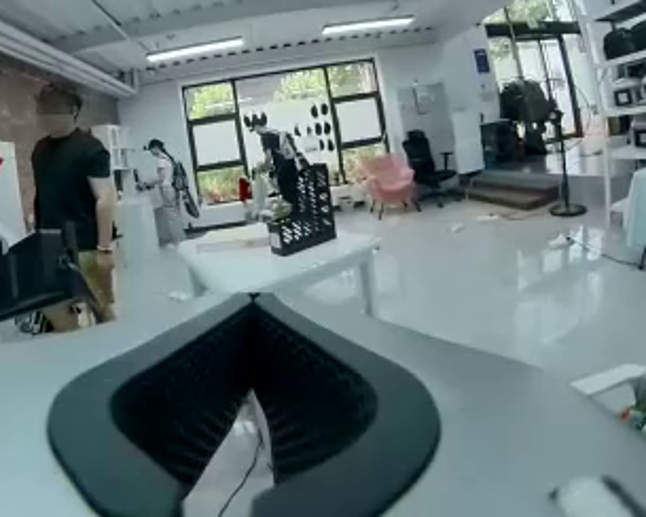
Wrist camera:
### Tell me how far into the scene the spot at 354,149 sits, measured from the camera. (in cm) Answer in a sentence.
The distance from the camera to the spot at 354,149 is 459.0 cm.

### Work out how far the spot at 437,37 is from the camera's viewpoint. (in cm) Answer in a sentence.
The spot at 437,37 sits 412.2 cm from the camera.

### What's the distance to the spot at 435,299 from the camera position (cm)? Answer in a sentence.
Measured from the camera, the spot at 435,299 is 239.2 cm away.

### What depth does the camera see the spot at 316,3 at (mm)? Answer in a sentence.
The z-distance from the camera to the spot at 316,3 is 2777 mm.

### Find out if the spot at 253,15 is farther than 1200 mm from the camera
yes

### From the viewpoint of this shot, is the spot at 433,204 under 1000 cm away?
yes

